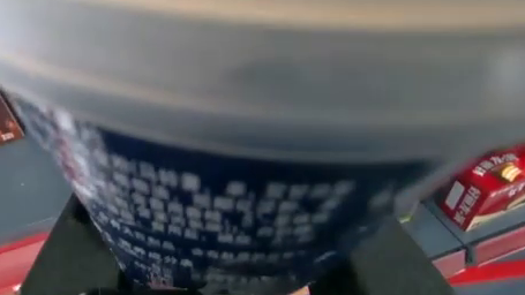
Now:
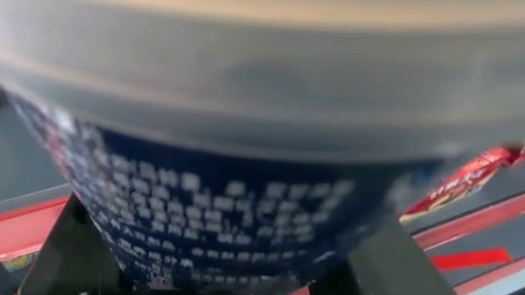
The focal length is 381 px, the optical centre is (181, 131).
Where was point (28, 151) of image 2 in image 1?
[56, 170]
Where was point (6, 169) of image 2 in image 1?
[34, 190]
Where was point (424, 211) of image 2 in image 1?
[501, 210]
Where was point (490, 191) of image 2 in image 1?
out of view
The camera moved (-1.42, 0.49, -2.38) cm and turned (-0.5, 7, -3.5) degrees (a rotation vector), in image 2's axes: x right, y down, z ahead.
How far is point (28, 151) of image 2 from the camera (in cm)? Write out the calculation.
Same point in image 1: (56, 170)
Lens distortion: small
With the camera's turn undone = (56, 170) rotated by (0.5, -7, 3.5) degrees = (0, 159)
Shift in x = 0 - 28 = -28 px
Pixels from centre = 0 - 181 = -181 px
Depth = (focal length * move right - pixels from centre * move ahead) / shift = (381 * (-1.42) - (-181) * (-2.38)) / (-28) = (-541.02 - 430.78) / (-28) = -971.8 / (-28) = 34.7 cm
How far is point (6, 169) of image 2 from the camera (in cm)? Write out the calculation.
Same point in image 1: (34, 190)
Lens distortion: small
With the camera's turn undone = (34, 190) rotated by (0.5, -7, 3.5) degrees = (-26, 179)
Shift in x = -26 - 6 = -32 px
Pixels from centre = -26 - 181 = -207 px
Depth = (focal length * move right - pixels from centre * move ahead) / shift = (381 * (-1.42) - (-207) * (-2.38)) / (-32) = (-541.02 - 492.66) / (-32) = -1033.68 / (-32) = 32.3 cm
